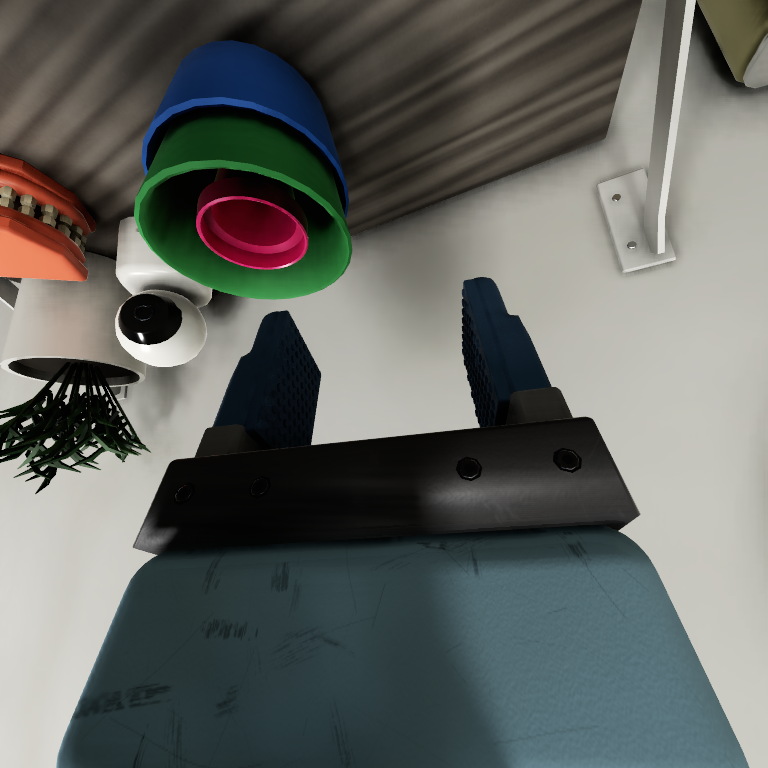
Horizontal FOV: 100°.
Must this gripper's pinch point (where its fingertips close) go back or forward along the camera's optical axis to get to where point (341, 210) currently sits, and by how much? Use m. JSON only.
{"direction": "forward", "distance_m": 0.053}

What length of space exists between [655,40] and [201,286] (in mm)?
469

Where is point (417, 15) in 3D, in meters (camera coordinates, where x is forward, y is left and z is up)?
(0.189, -0.020, 0.217)

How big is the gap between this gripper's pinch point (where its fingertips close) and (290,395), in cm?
4.4

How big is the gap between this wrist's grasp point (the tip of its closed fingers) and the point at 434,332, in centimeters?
18.4

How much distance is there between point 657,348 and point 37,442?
0.561 m

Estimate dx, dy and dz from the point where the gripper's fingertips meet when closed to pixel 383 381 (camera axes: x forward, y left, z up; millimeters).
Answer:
(186, 0, -18)

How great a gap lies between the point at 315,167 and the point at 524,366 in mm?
157

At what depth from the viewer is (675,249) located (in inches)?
9.56

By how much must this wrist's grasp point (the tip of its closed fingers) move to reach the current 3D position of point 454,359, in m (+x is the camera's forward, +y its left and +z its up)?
(0.163, -0.065, 0.002)

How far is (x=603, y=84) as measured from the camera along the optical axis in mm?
234

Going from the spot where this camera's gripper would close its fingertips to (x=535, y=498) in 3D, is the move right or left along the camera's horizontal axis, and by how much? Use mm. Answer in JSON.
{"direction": "right", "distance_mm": 27}

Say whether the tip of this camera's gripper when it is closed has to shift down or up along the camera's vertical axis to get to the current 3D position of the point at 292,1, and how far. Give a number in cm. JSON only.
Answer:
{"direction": "up", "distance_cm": 19.2}

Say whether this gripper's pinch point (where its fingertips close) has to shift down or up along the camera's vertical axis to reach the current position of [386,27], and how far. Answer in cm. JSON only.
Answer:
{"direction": "up", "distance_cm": 19.4}

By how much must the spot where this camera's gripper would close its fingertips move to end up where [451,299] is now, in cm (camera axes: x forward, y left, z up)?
(17.5, -6.5, 6.0)

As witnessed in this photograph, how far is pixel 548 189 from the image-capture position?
289mm

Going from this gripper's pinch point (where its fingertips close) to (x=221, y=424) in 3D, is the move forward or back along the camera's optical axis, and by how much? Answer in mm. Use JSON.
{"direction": "back", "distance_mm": 40}

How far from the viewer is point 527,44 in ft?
0.680

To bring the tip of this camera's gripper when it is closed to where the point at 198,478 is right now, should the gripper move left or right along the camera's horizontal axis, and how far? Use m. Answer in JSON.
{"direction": "left", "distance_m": 0.041}

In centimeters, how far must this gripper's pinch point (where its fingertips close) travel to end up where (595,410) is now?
20.0
